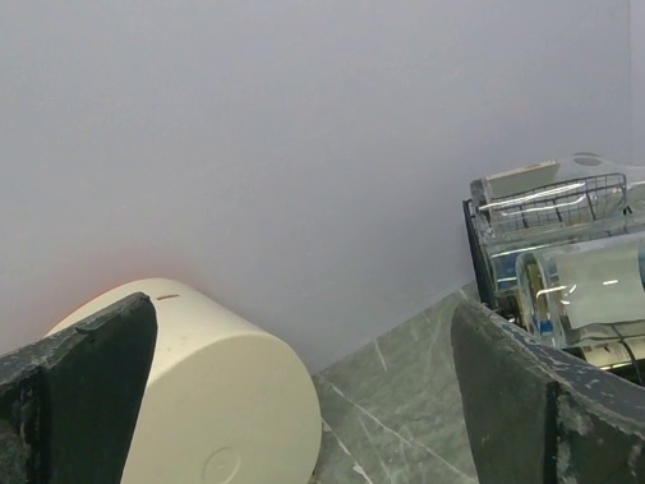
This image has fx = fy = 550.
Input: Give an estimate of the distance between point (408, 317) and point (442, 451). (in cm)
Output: 23.3
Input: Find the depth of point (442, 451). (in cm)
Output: 57.7
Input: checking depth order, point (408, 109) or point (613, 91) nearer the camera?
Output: point (408, 109)
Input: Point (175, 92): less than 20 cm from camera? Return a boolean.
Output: False
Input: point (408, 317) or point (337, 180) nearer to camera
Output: point (337, 180)
